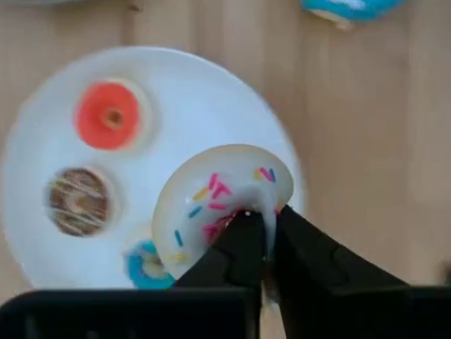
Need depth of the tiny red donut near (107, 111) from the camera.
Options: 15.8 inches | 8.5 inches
8.5 inches
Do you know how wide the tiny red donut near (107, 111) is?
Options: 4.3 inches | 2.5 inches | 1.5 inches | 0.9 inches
1.5 inches
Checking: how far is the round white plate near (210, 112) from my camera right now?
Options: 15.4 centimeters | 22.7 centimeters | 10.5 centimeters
22.7 centimeters
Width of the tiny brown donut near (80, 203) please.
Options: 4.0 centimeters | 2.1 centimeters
4.0 centimeters
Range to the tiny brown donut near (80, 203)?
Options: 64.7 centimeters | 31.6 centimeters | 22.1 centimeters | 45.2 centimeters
22.1 centimeters
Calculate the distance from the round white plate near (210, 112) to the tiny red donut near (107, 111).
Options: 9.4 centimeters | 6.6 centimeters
6.6 centimeters
